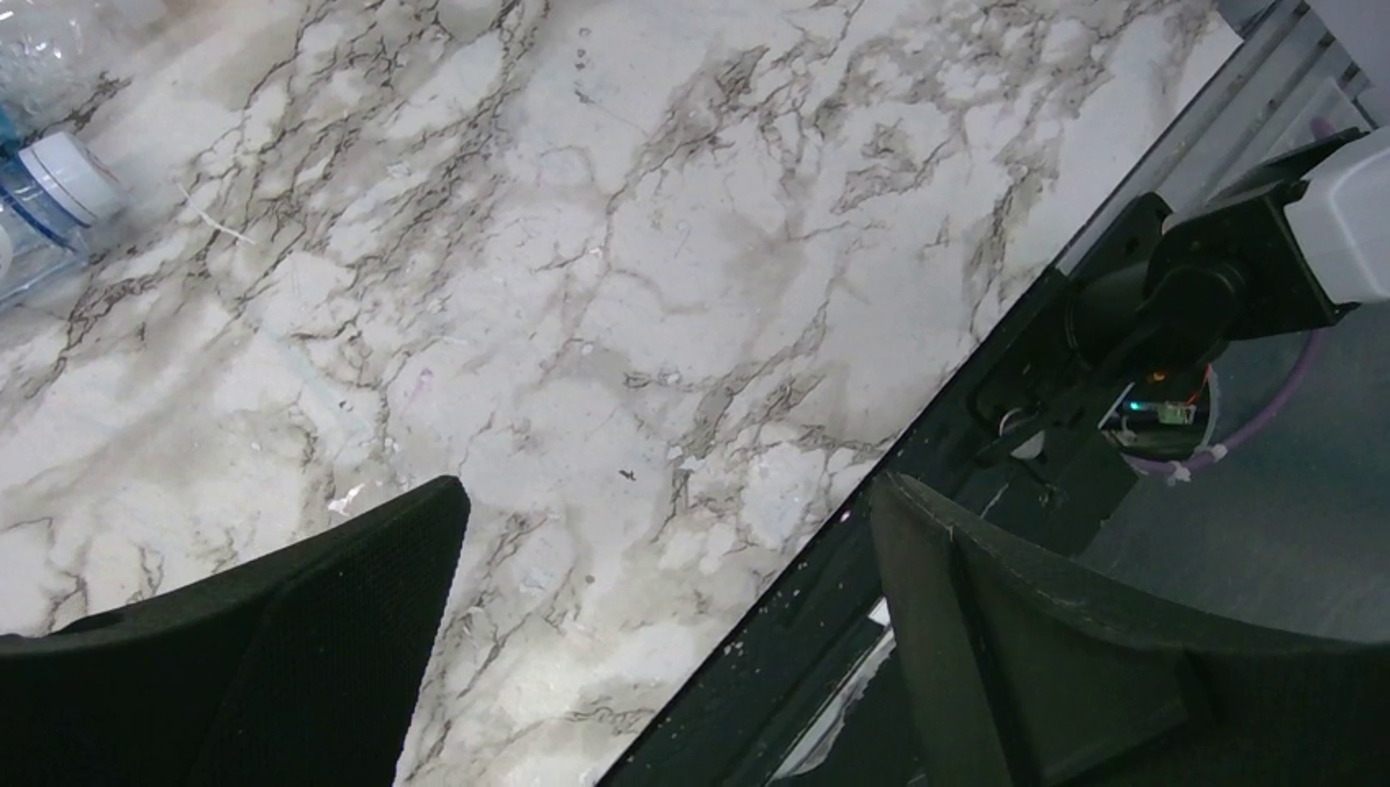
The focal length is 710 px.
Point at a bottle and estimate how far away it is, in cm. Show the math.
Pixel: (59, 189)
Opposite edges: (61, 133), (61, 269)
Size in pixels = 269 - 133 = 136 px
True size ≈ 5.3 cm
Depth = focal length * true size / size in pixels = 710 * 5.3 / 136 = 27.7 cm
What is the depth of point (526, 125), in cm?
35.7
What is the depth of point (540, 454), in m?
0.34
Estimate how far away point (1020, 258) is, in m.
0.43
